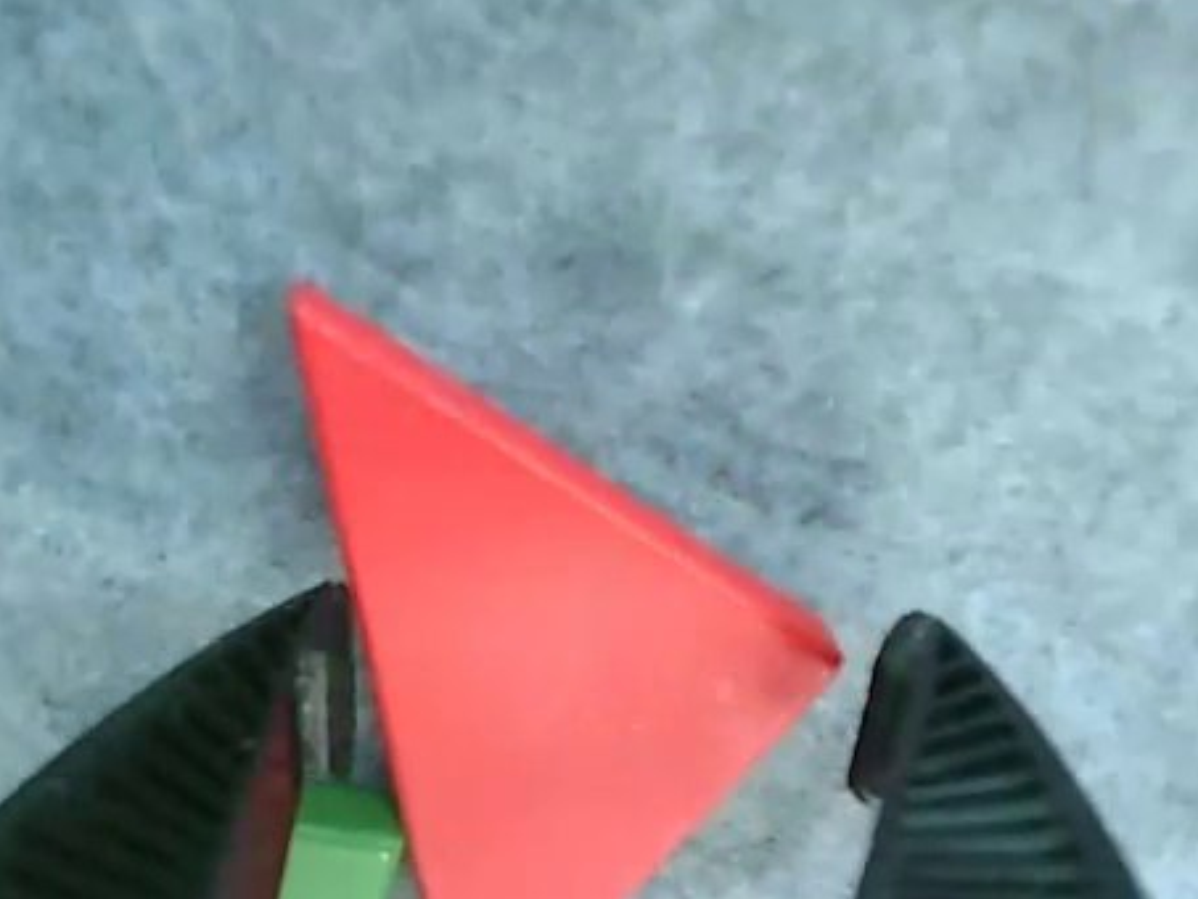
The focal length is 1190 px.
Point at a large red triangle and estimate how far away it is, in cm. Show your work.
Location: (585, 675)
Opposite edges: (373, 665), (752, 578)
Apparent span = √((752 − 373)² + (665 − 578)²) = 389 px
Physical span ≈ 3.9 cm
Distance = focal length × physical span / apparent span = 1190 × 3.9 / 389 = 11.9 cm
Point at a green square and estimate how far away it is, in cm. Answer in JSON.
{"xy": [350, 844], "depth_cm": 12.6}
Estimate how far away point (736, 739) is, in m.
0.121
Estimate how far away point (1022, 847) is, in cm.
8.6
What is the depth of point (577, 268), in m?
0.117
